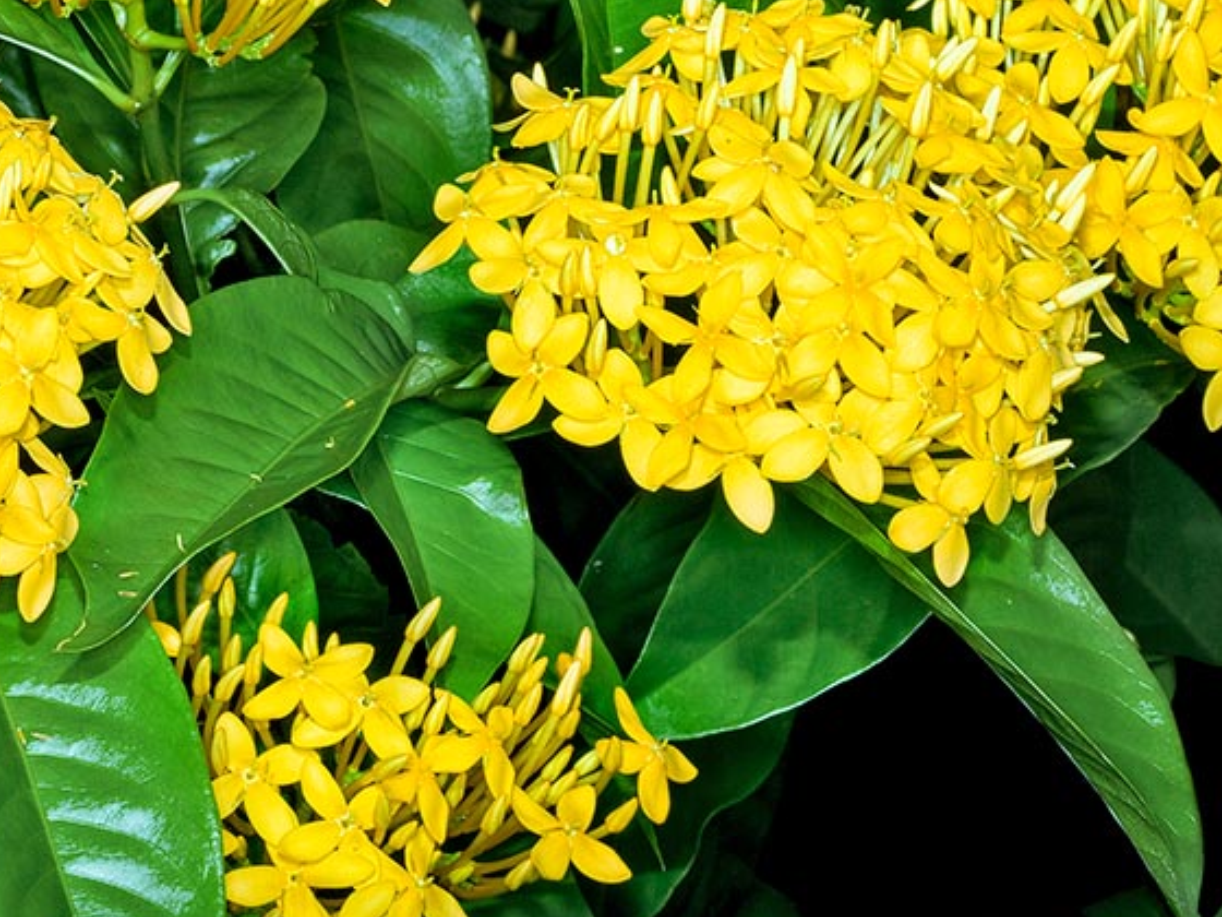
Compute the depth of the spot at pixel [1085, 686] in camera coordinates. Measure in mm. Roughly is fine. Say it as you would aloud. four hundred seventy-five millimetres
i need the depth for the spot at pixel [210, 103]
Measure in mm. Roughly is fine. Say it as you would aloud. five hundred thirty-two millimetres
What's the distance from my viewpoint to the shaded leaf at [225, 433] (mm)? Roughly is fine. Say it as you would aloud. four hundred seventy-three millimetres
Quick sanity check: the spot at pixel [769, 175] more than 300 millimetres out from the camera? yep
Say how far the shaded leaf at [225, 433] is from the spot at pixel [478, 350]. Measure in mm. Roughly is fine. Say it as you would aloud. fifty-one millimetres
